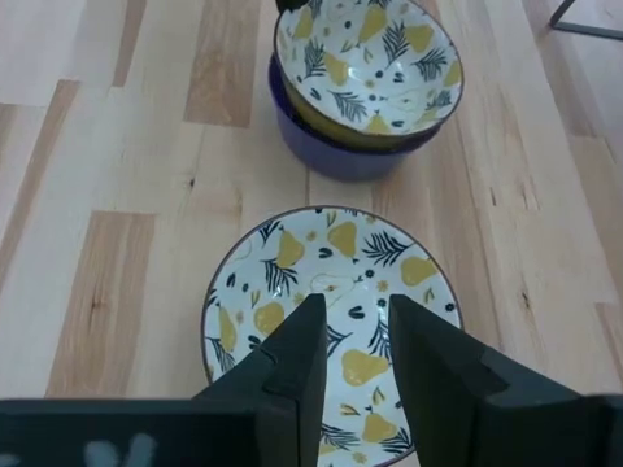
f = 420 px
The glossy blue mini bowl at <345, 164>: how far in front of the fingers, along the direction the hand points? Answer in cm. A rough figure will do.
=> I'd say 18 cm.
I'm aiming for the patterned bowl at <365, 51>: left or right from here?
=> For the patterned bowl at <365, 51>, it's right.
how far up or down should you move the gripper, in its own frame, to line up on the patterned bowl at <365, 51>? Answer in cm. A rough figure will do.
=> It's 7 cm up in the gripper's frame.
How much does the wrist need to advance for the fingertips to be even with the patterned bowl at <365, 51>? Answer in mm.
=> Estimated 227 mm.
